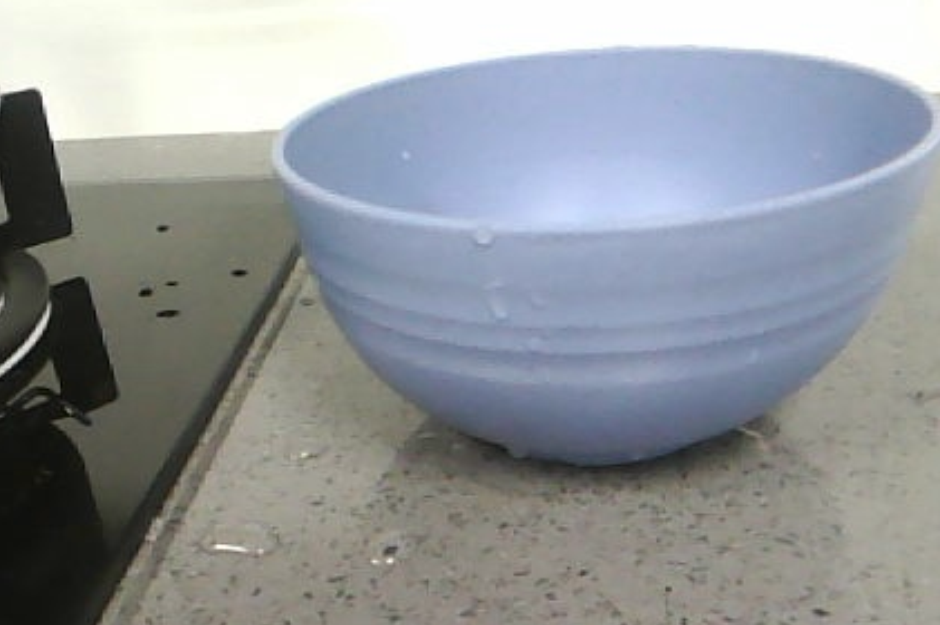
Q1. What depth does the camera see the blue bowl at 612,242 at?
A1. 7.4 inches.

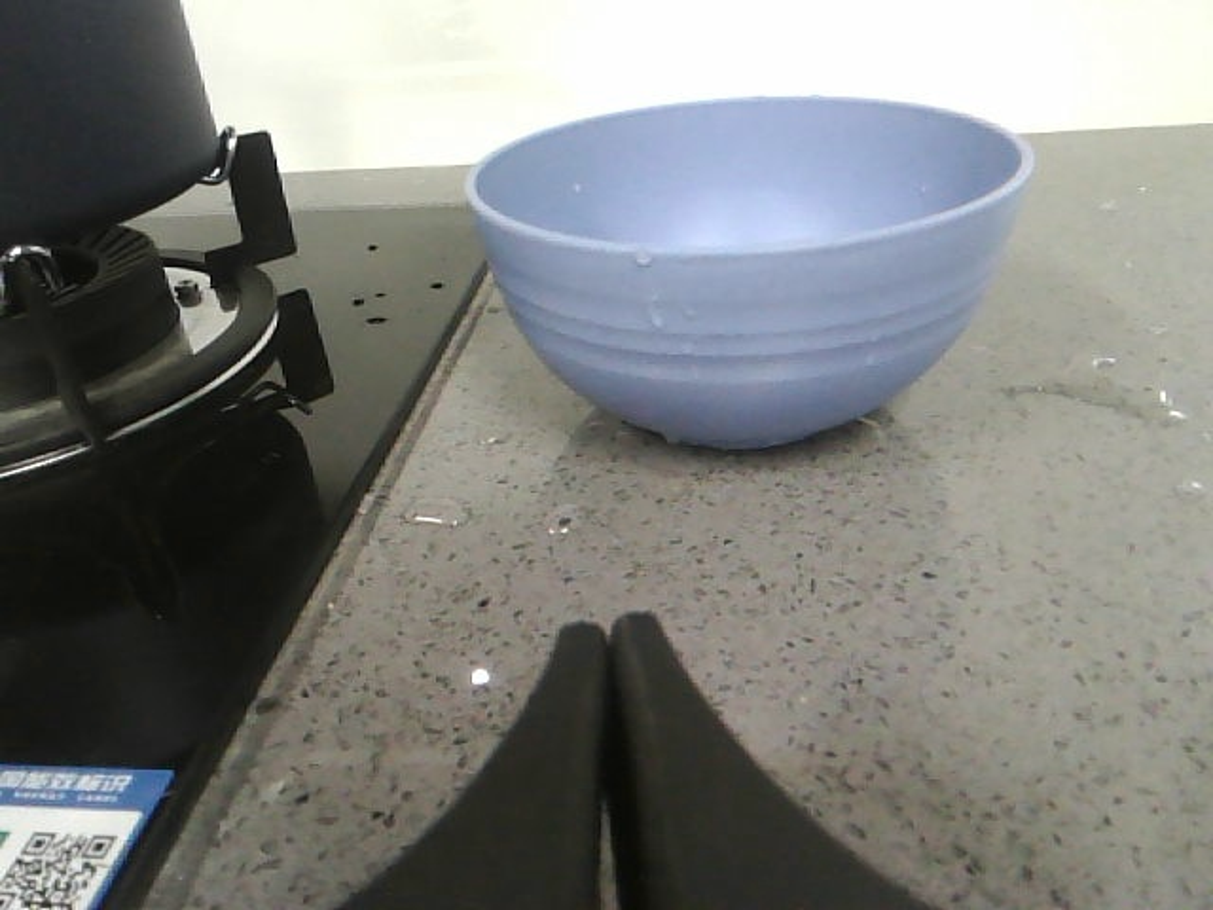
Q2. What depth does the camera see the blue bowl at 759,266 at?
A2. 7.5 inches.

